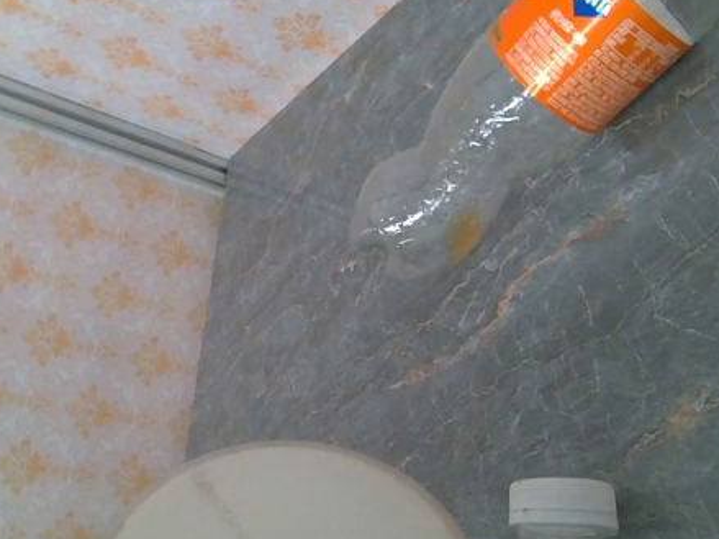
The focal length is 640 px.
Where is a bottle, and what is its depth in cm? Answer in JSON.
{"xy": [600, 25], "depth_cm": 25.0}
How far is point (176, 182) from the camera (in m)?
0.83
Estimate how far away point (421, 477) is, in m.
0.37
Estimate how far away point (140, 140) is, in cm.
78.3
